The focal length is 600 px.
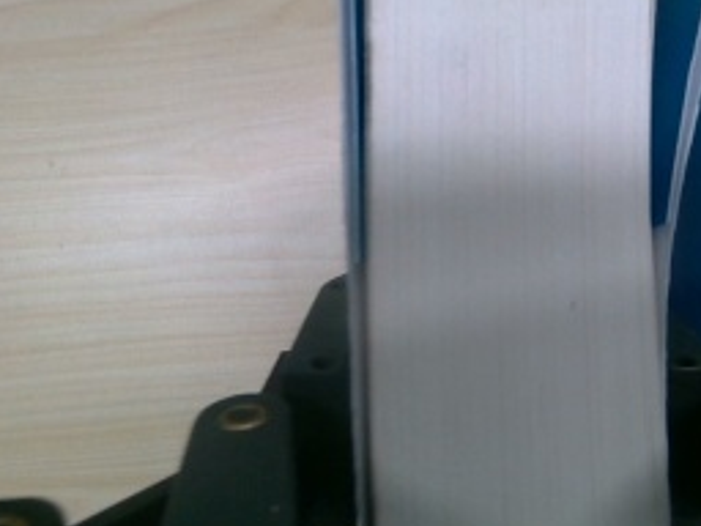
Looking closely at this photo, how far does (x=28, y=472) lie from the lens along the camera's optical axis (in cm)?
30.8

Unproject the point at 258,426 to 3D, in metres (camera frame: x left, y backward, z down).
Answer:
(0.011, -0.077, 0.021)

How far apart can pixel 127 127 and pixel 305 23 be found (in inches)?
4.05

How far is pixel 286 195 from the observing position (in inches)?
12.09

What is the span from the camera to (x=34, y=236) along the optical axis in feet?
1.018

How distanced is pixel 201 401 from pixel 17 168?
0.475ft

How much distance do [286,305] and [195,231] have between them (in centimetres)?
5.8

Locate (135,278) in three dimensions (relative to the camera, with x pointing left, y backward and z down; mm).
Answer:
(105, -308, 8)

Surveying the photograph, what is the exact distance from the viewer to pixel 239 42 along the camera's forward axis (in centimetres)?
31.1

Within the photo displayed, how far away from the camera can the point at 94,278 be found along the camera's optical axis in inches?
12.15

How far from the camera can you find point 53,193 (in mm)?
311

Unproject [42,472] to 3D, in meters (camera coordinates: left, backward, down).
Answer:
(0.150, -0.307, 0.103)

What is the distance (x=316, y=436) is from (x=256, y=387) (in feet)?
0.753

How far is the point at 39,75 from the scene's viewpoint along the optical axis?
313 mm

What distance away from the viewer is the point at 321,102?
0.309m

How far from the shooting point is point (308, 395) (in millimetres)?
83

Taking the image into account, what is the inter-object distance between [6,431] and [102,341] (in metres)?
0.063

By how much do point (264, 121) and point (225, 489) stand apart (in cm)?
26.3
